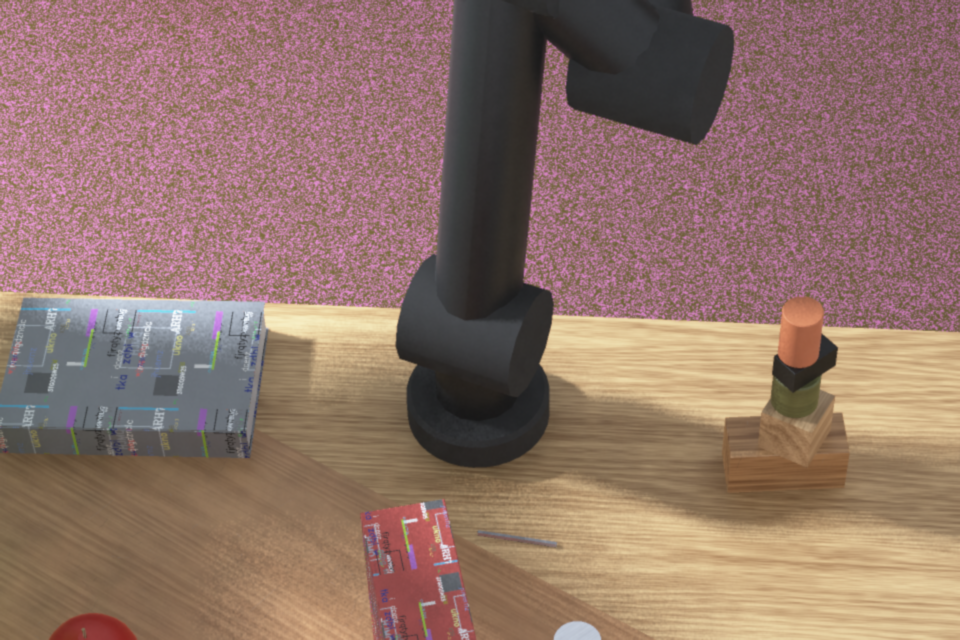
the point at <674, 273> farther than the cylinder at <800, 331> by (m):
1.34
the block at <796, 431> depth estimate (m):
1.81
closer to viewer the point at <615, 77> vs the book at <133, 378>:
point at <615, 77>
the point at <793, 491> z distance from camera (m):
1.88
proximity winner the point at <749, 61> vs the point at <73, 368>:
point at <73, 368>
